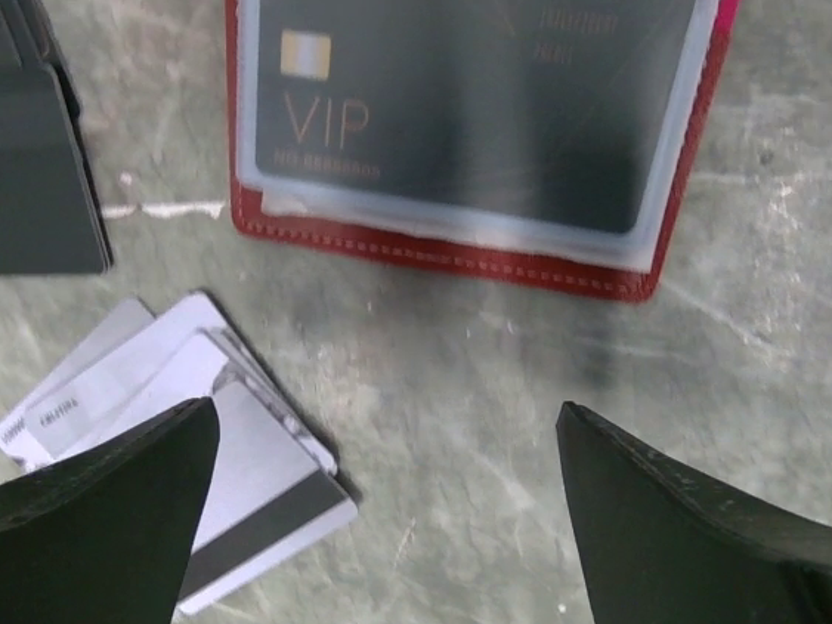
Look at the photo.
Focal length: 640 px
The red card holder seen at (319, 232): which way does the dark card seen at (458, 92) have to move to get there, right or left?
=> left
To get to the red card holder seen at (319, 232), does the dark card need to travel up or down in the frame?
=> down
